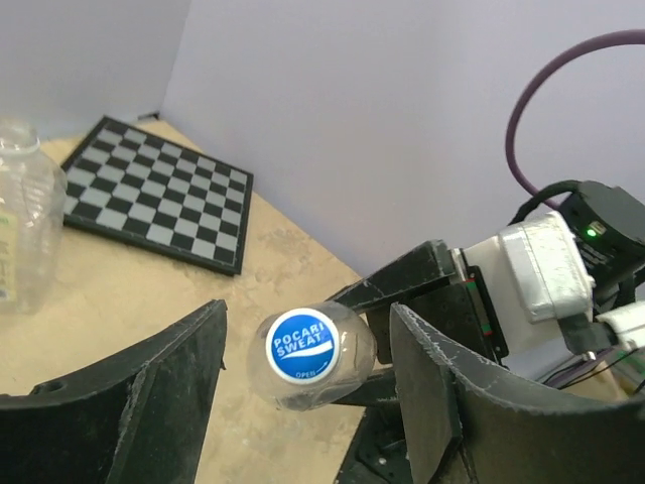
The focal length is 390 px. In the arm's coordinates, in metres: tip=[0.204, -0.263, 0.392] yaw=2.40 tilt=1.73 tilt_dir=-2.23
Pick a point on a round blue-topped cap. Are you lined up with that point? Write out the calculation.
Round blue-topped cap: at (303, 345)
Going straight down, the gripper lands at: (294, 327)
Error right in the image ≈ 0.005 m
Error up in the image ≈ -0.005 m
Image right, in the arm's axes = (cos(yaw), sin(yaw)) = (cos(2.40), sin(2.40)) = (-0.737, 0.675)
Image up, in the arm's axes = (-sin(yaw), cos(yaw)) = (-0.675, -0.737)
Move = error right × image right + error up × image up = 0.005 × (-0.737, 0.675) + (-0.005) × (-0.675, -0.737) = (0.000, 0.007) m
Target = tip + move = (0.204, -0.263) + (0.000, 0.007) = (0.204, -0.256) m
Length of the move = √(0.000² + 0.007²) = 0.007 m
Lined up (within 0.02 m)? 0.007 < 0.02, so yes
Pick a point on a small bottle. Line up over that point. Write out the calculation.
Small bottle: at (32, 180)
Going straight down, the gripper lands at: (294, 327)
Error right in the image ≈ -0.208 m
Error up in the image ≈ 0.230 m
Image right, in the arm's axes = (cos(yaw), sin(yaw)) = (cos(2.40), sin(2.40)) = (-0.737, 0.675)
Image up, in the arm's axes = (-sin(yaw), cos(yaw)) = (-0.675, -0.737)
Move = error right × image right + error up × image up = -0.208 × (-0.737, 0.675) + 0.230 × (-0.675, -0.737) = (-0.002, -0.310) m
Target = tip + move = (0.204, -0.263) + (-0.002, -0.310) = (0.202, -0.573) m
Length of the move = √((-0.002)² + (-0.310)²) = 0.310 m
Lined up to begin with (within 0.02 m)? 0.310 ≥ 0.02, so no
